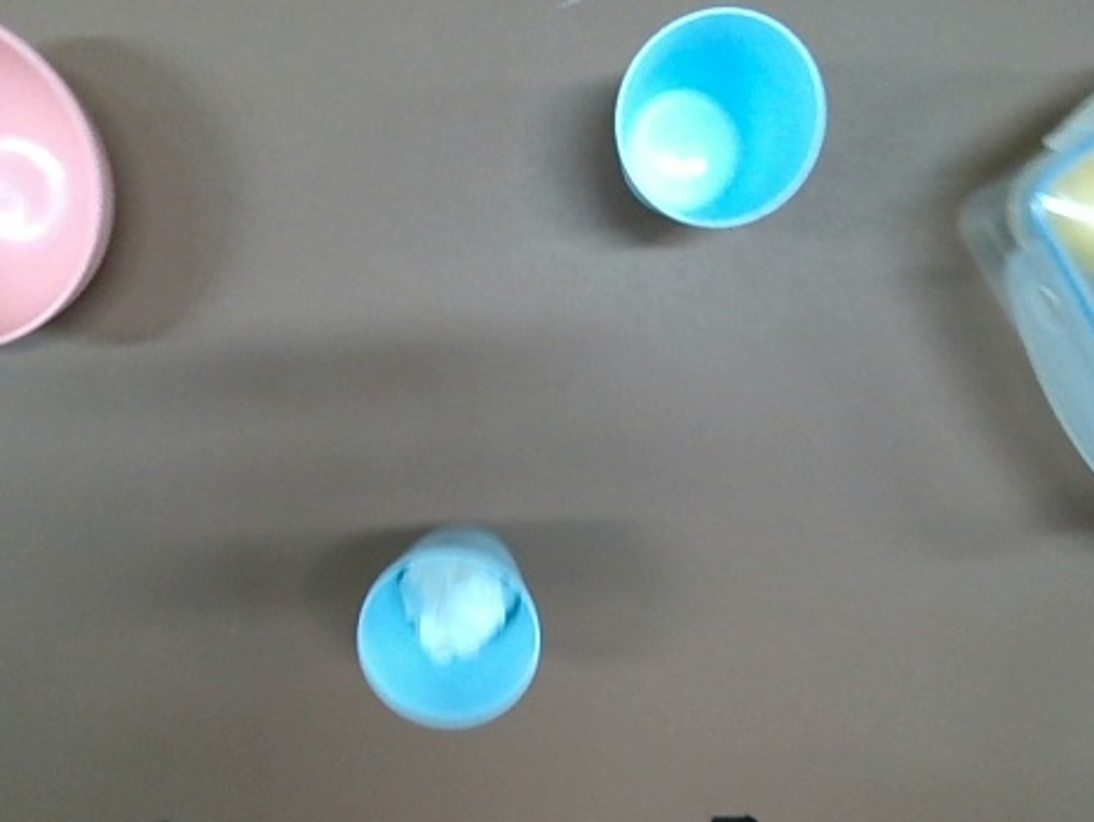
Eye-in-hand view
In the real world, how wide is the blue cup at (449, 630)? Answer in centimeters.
8.3 cm
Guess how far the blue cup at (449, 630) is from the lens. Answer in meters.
0.441 m
